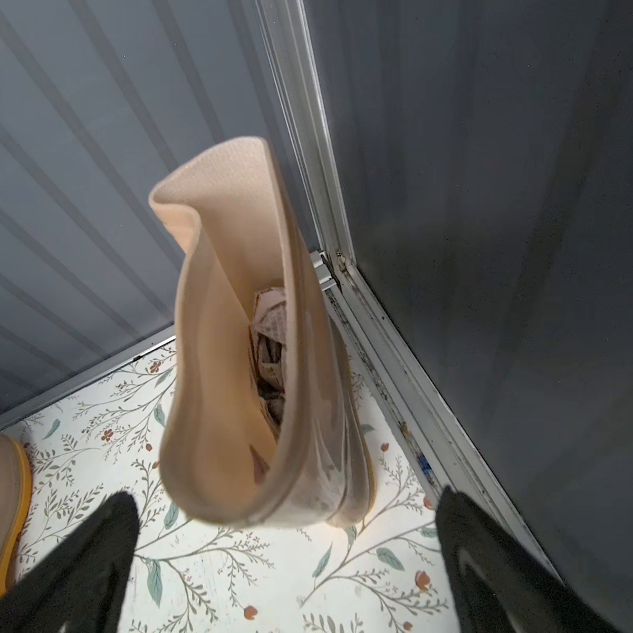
Q1. How much do the fingers need to go left or right to get in line with the beige boot at pixel (218, 203)? (in mm)
A1. 38mm left

Q2. by how far is the beige boot at pixel (218, 203) above or below the gripper axis in the wrist cam image
(in mm)
A2. 53mm up

Q3. How far does the camera sit from the beige boot at pixel (218, 203)? (in mm)
A3. ~178mm

